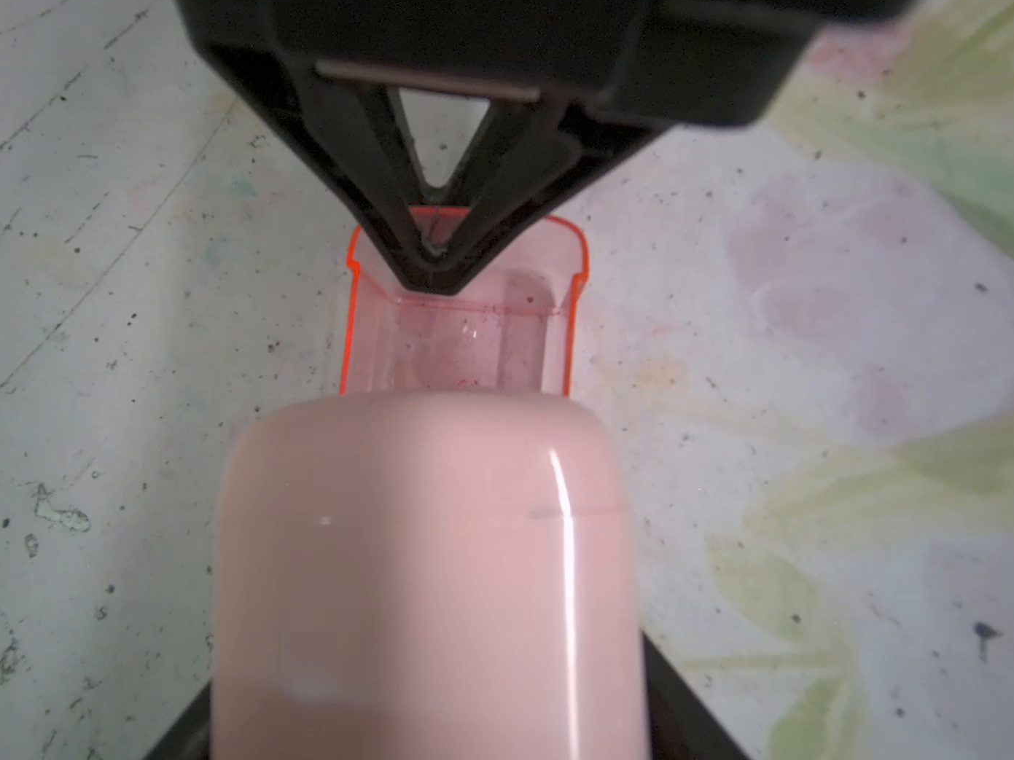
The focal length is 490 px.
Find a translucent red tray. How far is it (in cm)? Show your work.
Position in the image: (458, 342)
Opposite edges: (350, 305), (576, 306)
Apparent size = sqrt((576 - 350)^2 + (306 - 305)^2) = 226 px
Physical size: about 6.6 cm
Distance = focal length * physical size / apparent size = 490 * 6.6 / 226 = 14.3 cm
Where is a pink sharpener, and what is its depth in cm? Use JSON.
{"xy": [428, 599], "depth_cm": 5.2}
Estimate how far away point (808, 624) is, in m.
0.118
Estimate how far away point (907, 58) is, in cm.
14.0
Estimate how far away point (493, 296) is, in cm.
14.2
